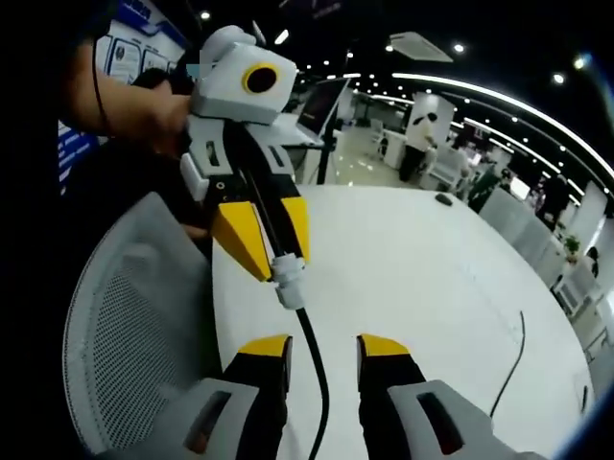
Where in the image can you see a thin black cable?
(317, 368)

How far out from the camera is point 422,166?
3399 millimetres

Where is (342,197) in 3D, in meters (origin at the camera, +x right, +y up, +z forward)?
(0.087, 0.129, 0.635)

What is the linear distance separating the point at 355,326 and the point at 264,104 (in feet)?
1.00

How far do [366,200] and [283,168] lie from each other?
0.56 metres

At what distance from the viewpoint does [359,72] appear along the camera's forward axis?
441.7 cm

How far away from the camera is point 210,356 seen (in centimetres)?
22.2

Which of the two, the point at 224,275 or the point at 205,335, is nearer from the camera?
the point at 205,335

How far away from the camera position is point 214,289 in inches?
11.60

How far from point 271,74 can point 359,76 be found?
21.802 feet

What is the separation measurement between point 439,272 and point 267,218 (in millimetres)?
458

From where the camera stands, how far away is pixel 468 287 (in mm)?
394

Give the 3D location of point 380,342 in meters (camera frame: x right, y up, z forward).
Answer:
(0.033, -0.053, 0.091)

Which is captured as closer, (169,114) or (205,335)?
(169,114)

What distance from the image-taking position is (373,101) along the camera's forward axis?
4934 mm

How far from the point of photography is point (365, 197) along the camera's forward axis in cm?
67.1

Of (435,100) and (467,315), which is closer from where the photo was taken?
(467,315)

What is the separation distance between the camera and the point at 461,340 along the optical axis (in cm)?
27.6
